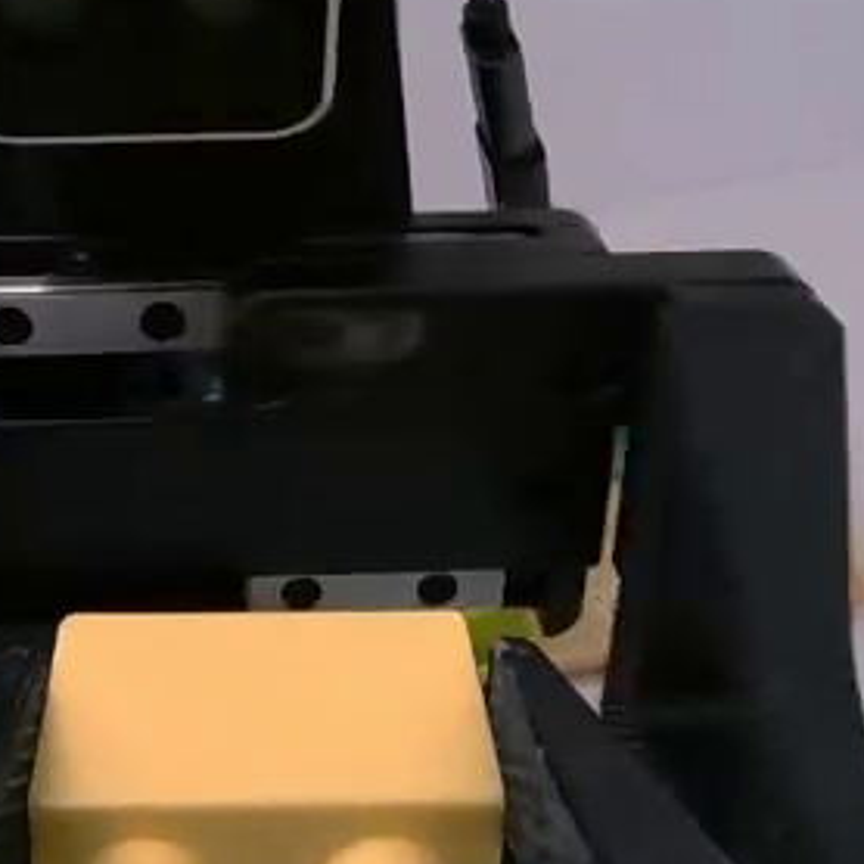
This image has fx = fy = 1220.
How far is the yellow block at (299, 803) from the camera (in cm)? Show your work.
Physical size ≈ 3.1 cm
Edges: (29, 803), (501, 803)
Apparent size = 501 - 29 = 472 px
Distance from the camera = focal length · physical size / apparent size = 1220 · 3.1 / 472 = 8.0 cm
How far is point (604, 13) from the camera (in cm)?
75.0
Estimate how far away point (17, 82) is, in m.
0.121
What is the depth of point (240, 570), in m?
0.162
